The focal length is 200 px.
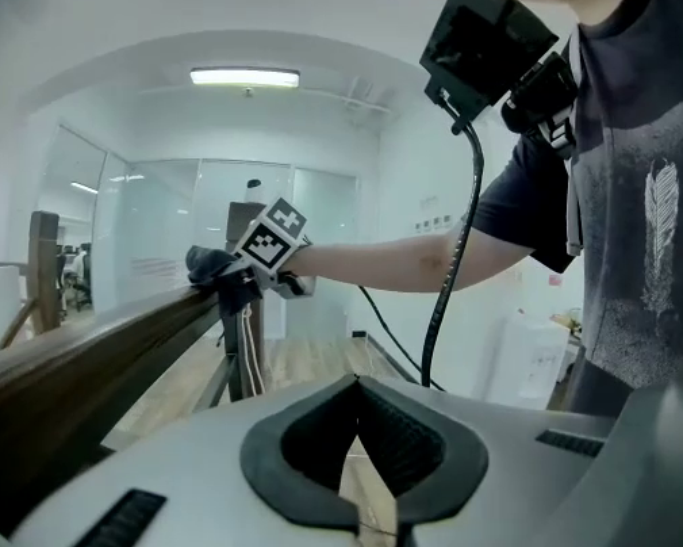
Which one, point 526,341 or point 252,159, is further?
point 252,159

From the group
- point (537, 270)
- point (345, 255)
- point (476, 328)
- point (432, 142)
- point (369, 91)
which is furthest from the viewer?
point (369, 91)

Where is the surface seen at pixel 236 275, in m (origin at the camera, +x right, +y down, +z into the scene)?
(-0.168, 0.003, 0.309)

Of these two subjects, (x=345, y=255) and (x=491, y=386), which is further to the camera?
(x=491, y=386)

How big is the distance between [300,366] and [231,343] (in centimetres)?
173.0

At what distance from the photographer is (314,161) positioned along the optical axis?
250.7 cm

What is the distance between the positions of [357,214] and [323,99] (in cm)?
176.9

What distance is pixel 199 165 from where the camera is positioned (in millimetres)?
2174

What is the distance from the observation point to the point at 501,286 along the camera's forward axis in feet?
3.25

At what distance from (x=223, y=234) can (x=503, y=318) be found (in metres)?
2.89

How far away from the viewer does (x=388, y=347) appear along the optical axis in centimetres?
239.4

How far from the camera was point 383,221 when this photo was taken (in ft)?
8.09

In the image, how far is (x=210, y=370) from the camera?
173.1cm

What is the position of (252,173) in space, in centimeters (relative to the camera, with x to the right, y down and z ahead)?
(-114.1, -125.7, 235.8)

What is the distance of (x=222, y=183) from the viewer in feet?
7.51

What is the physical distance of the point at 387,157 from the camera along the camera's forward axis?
238.6 cm

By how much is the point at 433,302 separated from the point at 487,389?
0.78 m

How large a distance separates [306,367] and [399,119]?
303.0cm

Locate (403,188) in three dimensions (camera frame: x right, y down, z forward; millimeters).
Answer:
(642, -892, 1991)

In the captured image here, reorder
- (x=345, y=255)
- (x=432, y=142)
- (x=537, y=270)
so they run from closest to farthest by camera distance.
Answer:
(x=345, y=255)
(x=537, y=270)
(x=432, y=142)

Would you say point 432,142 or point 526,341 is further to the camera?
point 432,142

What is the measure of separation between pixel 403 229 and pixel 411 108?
1.36 m

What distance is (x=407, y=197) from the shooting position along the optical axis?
190.8cm
